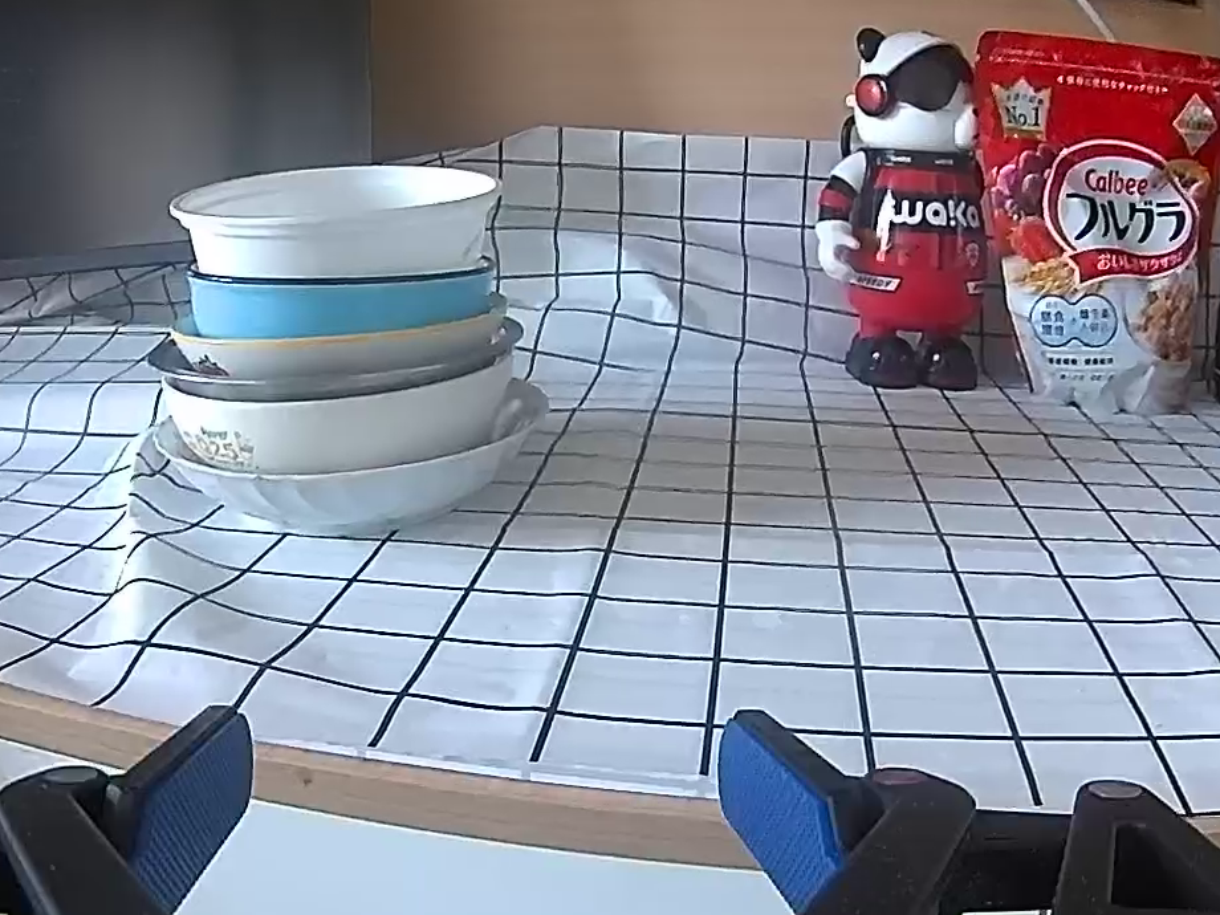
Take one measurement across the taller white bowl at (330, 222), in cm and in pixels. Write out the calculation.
Physical size ~ 13.2 cm
Edges: (185, 229), (489, 216)
Size in the image = sqrt((489 - 185)**2 + (229 - 216)**2) = 304 px
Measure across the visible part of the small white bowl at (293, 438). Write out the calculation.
Physical size ~ 13.9 cm
Edges: (181, 434), (498, 407)
Size in the image = sqrt((498 - 181)**2 + (434 - 407)**2) = 318 px
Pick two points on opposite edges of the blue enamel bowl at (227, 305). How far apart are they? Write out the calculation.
Physical size ~ 13.3 cm
Edges: (191, 307), (492, 295)
Size in the image = sqrt((492 - 191)**2 + (307 - 295)**2) = 301 px
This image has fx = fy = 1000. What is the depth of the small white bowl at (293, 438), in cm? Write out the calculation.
Depth = focal length * physical size / size in the image = 1000 * 13.9 / 318 = 43.7 cm
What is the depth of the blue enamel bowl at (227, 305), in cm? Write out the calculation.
Depth = focal length * physical size / size in the image = 1000 * 13.3 / 301 = 44.2 cm
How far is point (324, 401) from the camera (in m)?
0.395
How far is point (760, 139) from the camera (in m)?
0.710
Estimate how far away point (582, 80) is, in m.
0.736
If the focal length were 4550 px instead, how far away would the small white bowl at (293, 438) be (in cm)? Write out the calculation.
Depth = focal length * physical size / size in the image = 4550 * 13.9 / 318 = 198.9 cm
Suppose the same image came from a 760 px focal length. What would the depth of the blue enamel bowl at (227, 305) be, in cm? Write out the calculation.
Depth = focal length * physical size / size in the image = 760 * 13.3 / 301 = 33.6 cm
